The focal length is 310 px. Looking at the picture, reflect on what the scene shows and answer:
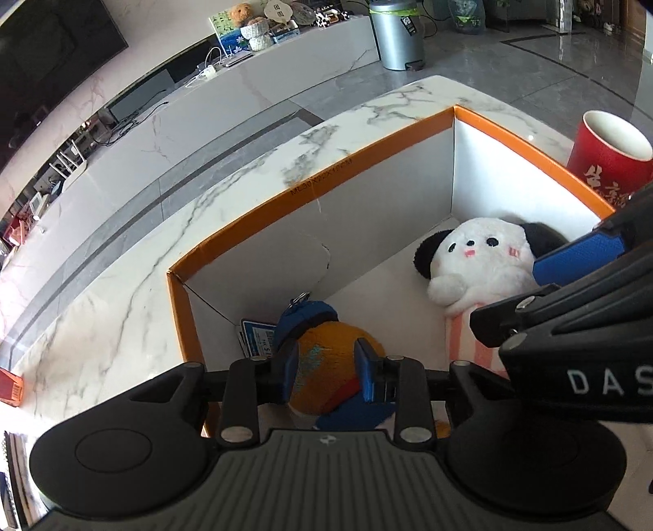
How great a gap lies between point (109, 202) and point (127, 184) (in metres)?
0.146

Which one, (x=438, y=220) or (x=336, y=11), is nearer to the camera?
(x=438, y=220)

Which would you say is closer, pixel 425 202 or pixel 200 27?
pixel 425 202

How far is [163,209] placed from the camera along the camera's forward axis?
117.4 cm

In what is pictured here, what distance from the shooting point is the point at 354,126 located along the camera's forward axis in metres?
0.386

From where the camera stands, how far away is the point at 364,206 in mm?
197

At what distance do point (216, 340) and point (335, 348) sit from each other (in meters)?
0.069

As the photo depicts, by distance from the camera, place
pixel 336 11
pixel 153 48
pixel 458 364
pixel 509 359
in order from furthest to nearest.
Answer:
pixel 336 11 → pixel 153 48 → pixel 458 364 → pixel 509 359

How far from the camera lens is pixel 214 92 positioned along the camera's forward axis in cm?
120.8

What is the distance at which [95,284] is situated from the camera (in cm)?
37.0

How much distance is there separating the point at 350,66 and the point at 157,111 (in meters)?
1.057

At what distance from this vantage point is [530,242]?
152 millimetres

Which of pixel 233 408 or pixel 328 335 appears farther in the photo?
pixel 328 335

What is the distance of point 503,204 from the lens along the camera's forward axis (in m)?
0.186

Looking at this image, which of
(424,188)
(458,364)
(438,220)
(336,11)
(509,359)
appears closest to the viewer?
(509,359)

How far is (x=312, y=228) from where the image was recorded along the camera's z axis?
0.622ft

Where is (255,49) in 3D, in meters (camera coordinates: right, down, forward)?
(-0.368, -1.151, 1.225)

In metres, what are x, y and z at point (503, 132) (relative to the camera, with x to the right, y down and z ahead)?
(0.106, -0.084, 0.147)

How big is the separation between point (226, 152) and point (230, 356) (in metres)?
1.306

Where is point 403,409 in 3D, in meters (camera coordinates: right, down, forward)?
(0.019, 0.034, 0.069)

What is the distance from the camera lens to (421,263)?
0.701 ft

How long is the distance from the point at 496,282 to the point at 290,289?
0.137m

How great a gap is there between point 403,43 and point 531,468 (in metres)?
1.694
